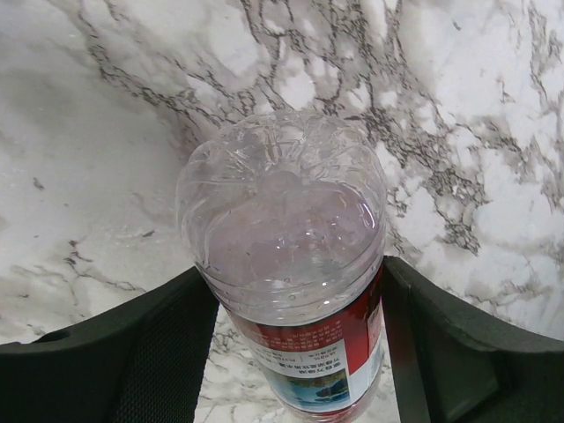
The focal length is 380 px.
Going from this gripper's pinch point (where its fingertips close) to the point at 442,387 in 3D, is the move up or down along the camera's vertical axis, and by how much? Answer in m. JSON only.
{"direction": "down", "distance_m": 0.017}

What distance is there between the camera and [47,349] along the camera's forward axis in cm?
6.6

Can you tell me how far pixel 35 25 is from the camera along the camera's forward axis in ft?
0.55

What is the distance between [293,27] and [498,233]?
0.29m

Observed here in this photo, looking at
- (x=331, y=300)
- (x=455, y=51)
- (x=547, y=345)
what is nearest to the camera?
(x=547, y=345)

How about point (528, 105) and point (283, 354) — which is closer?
point (283, 354)

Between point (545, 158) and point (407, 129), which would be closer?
point (407, 129)

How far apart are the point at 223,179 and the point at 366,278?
0.180 ft

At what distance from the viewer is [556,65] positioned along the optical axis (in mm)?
314

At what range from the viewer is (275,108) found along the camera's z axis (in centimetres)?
22.2

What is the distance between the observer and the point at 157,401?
8.8 centimetres

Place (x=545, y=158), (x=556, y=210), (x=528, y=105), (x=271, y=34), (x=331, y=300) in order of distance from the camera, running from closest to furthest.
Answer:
(x=331, y=300) < (x=271, y=34) < (x=528, y=105) < (x=545, y=158) < (x=556, y=210)

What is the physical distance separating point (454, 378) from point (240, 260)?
63mm

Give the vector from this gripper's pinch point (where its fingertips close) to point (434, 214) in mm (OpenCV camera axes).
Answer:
(121, -18, 164)

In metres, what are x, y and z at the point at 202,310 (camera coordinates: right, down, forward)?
(-0.025, 0.031, 0.123)

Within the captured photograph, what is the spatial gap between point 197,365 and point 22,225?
0.13 m

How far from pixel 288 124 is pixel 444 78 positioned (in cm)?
18.3

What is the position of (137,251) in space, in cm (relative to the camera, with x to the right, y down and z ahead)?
(-7.9, 2.2, 21.9)

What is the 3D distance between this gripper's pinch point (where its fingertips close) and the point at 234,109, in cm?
10.5

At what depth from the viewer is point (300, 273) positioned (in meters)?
0.11

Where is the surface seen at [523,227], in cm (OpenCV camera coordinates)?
(25.6, 1.7, 38.1)

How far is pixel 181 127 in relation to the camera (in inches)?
8.07

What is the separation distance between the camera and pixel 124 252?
21.6 cm

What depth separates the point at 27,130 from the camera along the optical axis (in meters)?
0.18

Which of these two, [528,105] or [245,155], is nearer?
[245,155]

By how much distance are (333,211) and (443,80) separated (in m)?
0.21

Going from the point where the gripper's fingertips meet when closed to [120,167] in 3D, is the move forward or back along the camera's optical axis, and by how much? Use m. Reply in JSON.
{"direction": "forward", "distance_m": 0.051}
